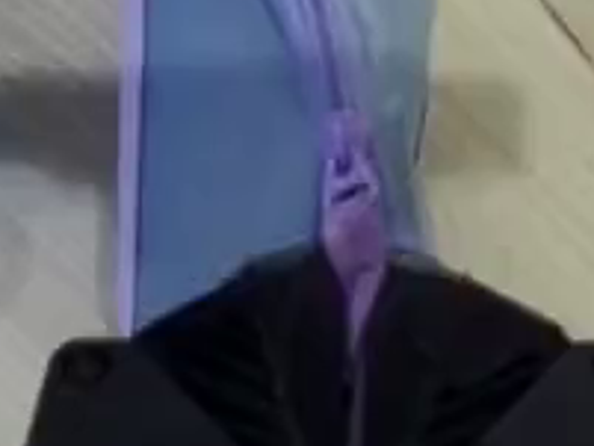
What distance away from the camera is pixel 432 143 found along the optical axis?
0.328 metres

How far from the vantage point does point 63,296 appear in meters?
0.314

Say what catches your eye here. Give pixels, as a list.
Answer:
- bag (258, 42)

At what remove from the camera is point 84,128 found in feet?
1.020

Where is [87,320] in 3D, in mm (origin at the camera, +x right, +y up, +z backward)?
(-60, -28, -316)

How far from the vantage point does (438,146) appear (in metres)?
0.329

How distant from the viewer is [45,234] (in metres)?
0.312

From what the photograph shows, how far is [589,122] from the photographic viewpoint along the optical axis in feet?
1.105

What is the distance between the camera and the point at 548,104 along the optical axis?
334mm

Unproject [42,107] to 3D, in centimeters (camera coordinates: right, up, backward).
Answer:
(-7.1, 3.3, -30.8)

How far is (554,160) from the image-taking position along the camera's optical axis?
1.103 ft
